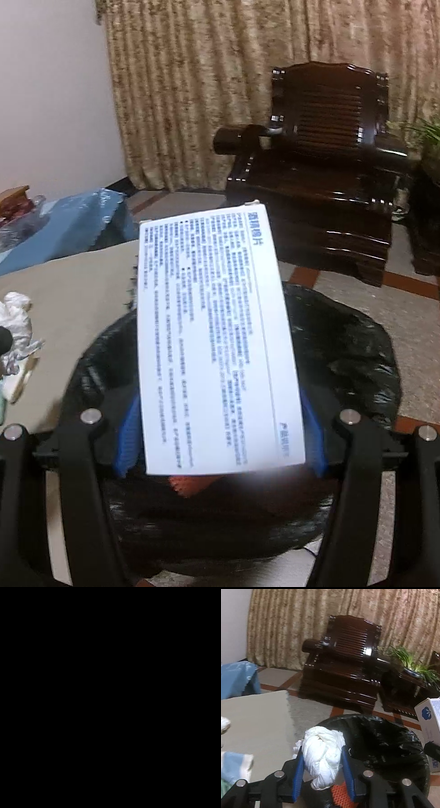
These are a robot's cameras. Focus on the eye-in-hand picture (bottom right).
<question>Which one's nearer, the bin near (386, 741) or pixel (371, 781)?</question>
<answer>pixel (371, 781)</answer>
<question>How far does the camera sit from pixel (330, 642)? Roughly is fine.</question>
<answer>about 5 feet</answer>
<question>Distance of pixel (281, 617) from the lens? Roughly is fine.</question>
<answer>about 6 feet</answer>
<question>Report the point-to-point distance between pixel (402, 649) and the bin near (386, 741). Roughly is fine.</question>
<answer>about 5 feet</answer>
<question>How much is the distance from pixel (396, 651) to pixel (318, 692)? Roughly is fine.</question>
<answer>about 4 feet</answer>
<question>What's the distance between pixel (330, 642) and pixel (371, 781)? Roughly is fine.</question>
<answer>about 6 feet</answer>
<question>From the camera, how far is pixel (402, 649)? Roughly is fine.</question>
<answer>about 5 feet</answer>
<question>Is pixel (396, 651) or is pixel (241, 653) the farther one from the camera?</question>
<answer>pixel (241, 653)</answer>
